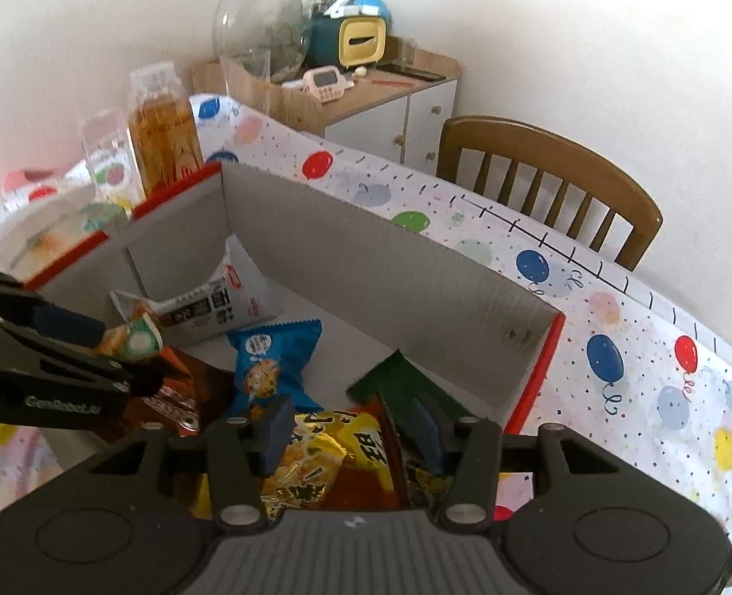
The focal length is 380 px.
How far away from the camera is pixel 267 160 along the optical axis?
0.469 m

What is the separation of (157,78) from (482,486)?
0.372 meters

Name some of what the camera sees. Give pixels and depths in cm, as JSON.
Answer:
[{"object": "balloon tablecloth", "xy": [639, 378], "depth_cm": 28.3}, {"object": "dark green packet", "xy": [403, 384], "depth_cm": 25.8}, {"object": "yellow snack bag", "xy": [317, 455], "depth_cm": 16.5}]

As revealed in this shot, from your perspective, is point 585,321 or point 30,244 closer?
point 30,244

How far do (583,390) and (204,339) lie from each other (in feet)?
1.012

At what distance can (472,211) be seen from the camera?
42.6 cm

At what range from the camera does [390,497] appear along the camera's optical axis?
0.544 ft

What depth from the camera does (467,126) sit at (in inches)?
25.33

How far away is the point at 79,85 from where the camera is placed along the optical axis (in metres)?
0.441

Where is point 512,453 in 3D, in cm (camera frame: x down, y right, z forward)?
(3.8, 3.7, 8.4)

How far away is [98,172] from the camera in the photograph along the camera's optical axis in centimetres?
31.3

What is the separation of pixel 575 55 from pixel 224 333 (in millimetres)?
985

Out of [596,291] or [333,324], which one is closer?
[333,324]

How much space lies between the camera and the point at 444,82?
0.844 metres

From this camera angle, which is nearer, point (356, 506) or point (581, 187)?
point (356, 506)

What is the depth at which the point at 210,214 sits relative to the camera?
298 millimetres

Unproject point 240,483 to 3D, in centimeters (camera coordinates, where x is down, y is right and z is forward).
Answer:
(3.4, -2.3, 6.2)

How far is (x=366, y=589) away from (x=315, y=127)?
603mm
